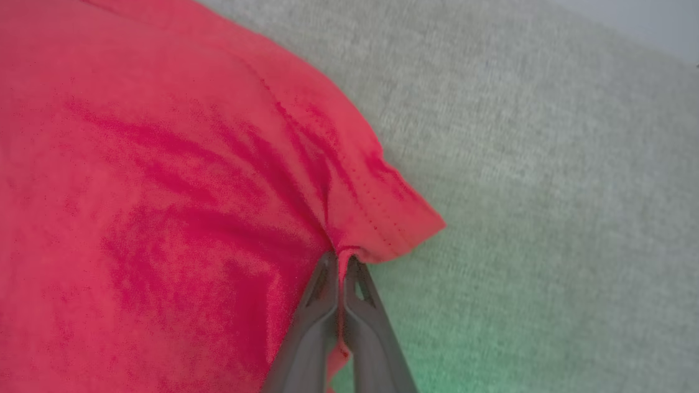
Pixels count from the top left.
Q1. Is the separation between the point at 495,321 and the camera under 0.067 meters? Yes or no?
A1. no

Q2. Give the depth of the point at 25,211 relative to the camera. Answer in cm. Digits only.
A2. 9.0

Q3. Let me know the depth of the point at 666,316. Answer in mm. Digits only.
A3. 124

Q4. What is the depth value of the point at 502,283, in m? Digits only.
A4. 0.111

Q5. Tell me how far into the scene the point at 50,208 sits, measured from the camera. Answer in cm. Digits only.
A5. 9.0

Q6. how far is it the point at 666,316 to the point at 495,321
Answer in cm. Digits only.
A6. 7.9

